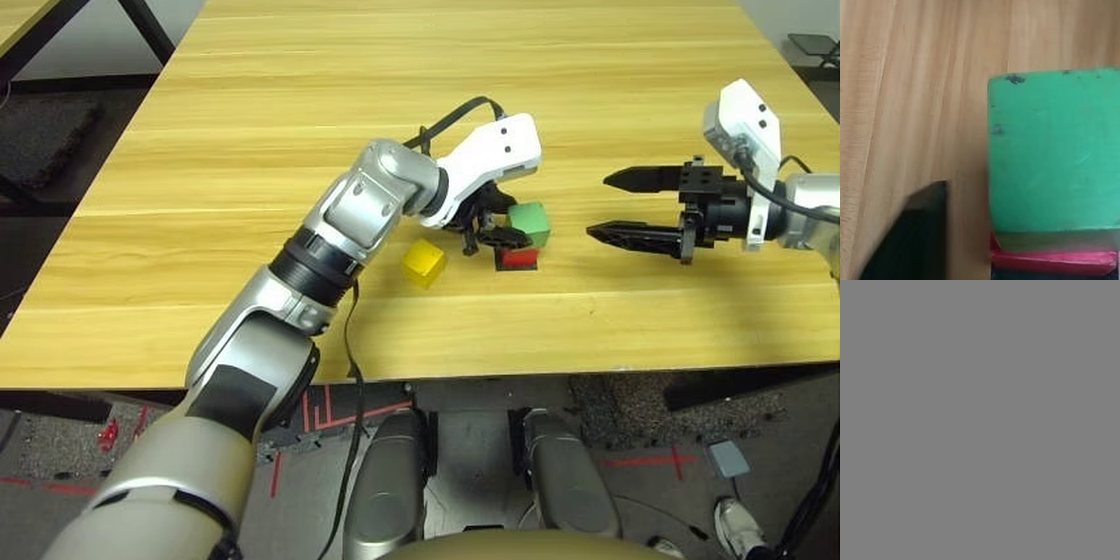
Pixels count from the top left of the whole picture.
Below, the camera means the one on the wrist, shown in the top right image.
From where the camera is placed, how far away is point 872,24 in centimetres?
22.0

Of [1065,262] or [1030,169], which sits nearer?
[1030,169]

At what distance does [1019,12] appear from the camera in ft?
0.70

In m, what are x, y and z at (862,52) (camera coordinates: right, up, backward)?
(-0.055, 0.041, -0.215)

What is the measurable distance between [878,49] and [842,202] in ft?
0.24

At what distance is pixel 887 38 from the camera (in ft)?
0.71

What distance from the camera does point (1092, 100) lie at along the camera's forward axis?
0.11 m

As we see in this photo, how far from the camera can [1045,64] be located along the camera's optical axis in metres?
0.20

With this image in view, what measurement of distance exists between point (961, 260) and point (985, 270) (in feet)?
0.03

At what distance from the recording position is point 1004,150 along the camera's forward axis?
0.11 m

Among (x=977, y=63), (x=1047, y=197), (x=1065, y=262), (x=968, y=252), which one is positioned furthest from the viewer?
(x=977, y=63)

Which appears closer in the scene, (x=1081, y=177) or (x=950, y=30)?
(x=1081, y=177)

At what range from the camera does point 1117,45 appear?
0.663 feet

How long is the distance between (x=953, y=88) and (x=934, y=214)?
0.356 ft

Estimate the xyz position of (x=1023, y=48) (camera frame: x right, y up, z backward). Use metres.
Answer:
(0.020, 0.042, -0.207)

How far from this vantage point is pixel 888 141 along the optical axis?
19.6 cm

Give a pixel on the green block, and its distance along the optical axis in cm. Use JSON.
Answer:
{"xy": [1076, 152], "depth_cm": 10.6}

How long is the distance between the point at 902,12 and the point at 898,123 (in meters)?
0.06
